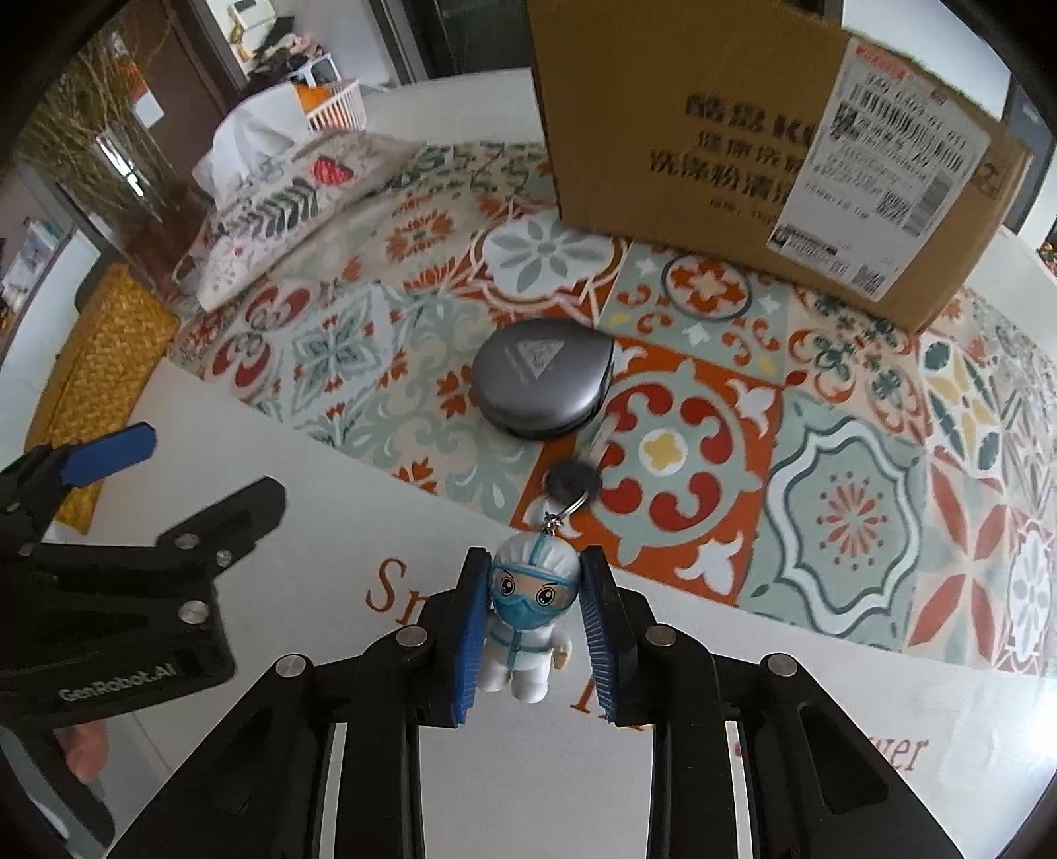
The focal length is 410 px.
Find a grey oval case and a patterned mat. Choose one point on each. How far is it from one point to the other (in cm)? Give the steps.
Grey oval case: at (543, 376), depth ≈ 15.0 cm
Patterned mat: at (824, 476), depth ≈ 14.4 cm
Gap in the image plane ≈ 12.9 cm
Depth gap = 15.0 − 14.4 = 0.6 cm
Straight-line distance = √(gap in the image plane² + depth gap²) = √(12.9² + 0.6²) = 12.9 cm
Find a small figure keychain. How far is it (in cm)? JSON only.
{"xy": [526, 612], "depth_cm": 9.8}
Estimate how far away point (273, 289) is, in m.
0.258
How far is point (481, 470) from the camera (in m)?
0.170
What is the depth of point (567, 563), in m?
0.103
